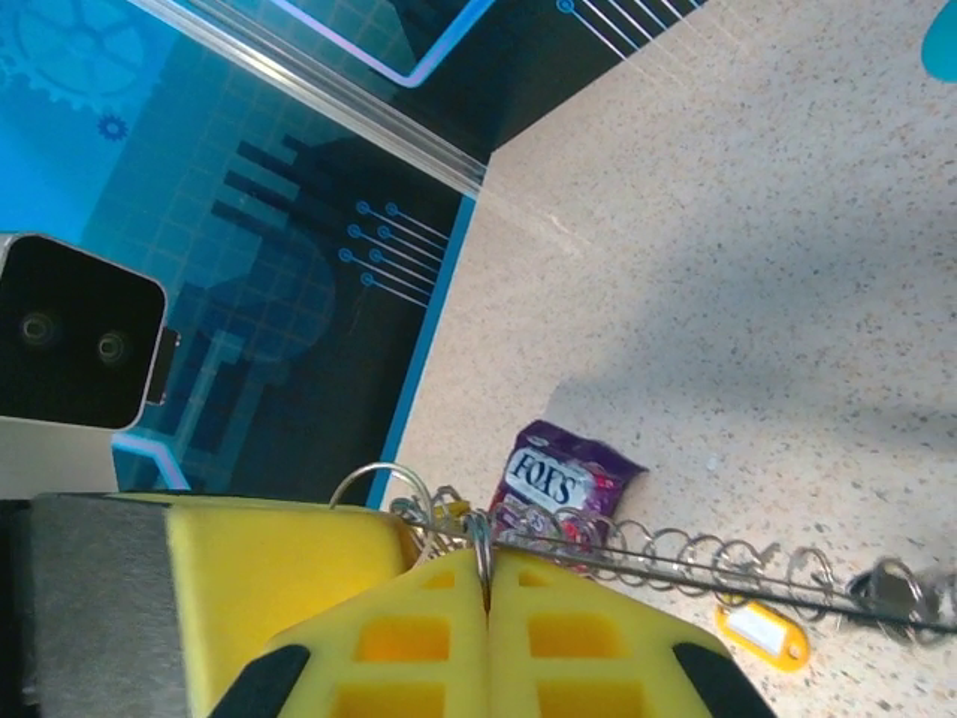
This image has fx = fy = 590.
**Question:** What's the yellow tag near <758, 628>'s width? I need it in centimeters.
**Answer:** 2.3 centimeters

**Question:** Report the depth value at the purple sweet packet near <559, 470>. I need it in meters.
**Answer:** 0.412 meters

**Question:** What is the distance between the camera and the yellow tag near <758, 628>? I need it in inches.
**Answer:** 11.1 inches

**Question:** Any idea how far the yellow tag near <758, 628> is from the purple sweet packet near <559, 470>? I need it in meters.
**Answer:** 0.161 meters

